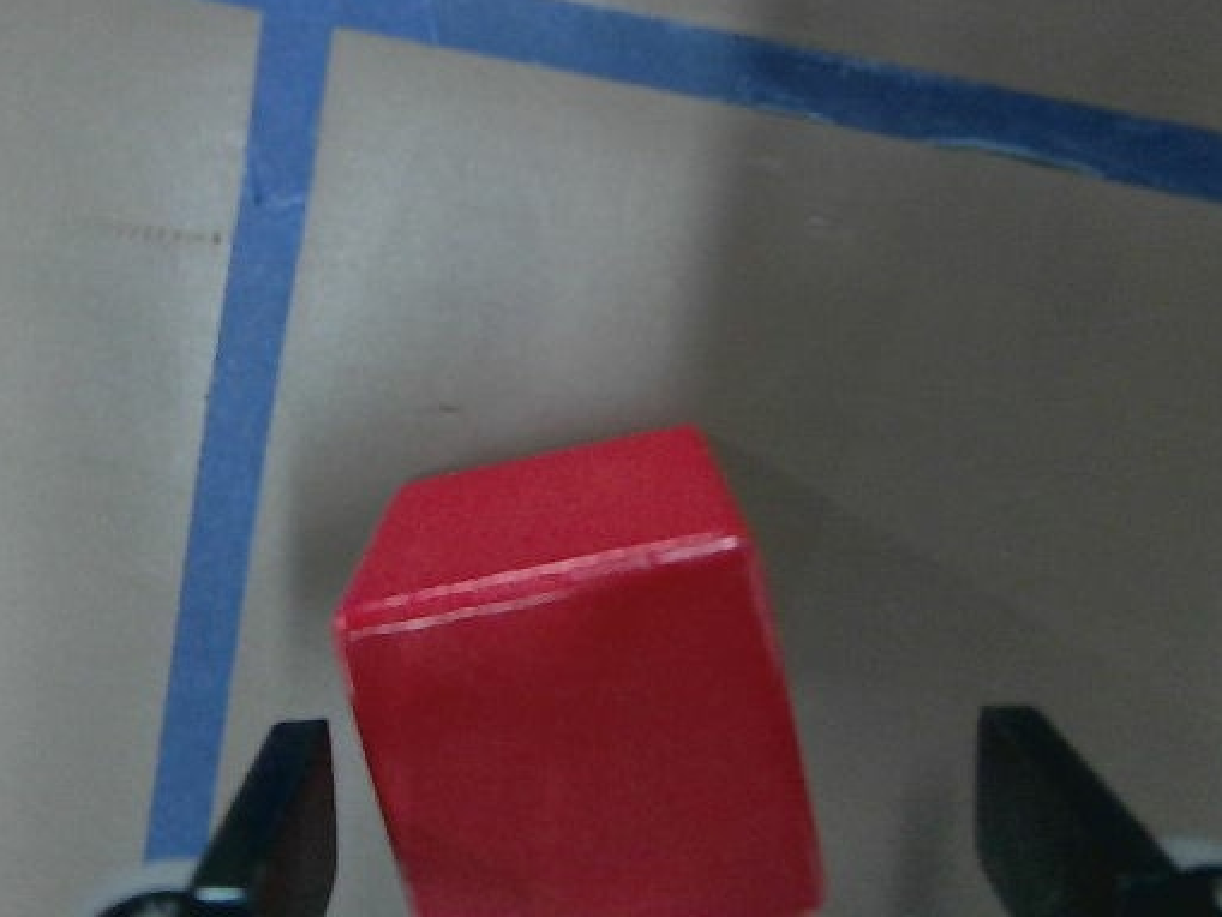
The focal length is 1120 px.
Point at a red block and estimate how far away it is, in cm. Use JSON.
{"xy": [558, 634], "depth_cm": 12.0}
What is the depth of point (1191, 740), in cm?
17.8
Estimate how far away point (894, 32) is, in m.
0.155
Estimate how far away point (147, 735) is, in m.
0.177
